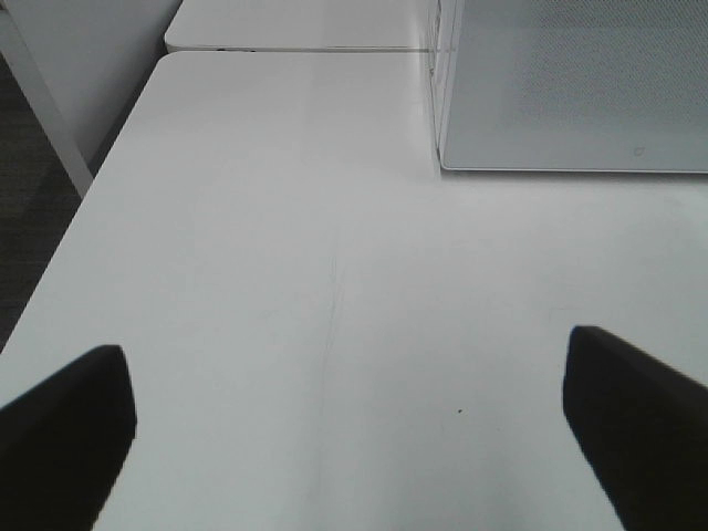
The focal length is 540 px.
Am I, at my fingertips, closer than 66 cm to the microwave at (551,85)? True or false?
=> true
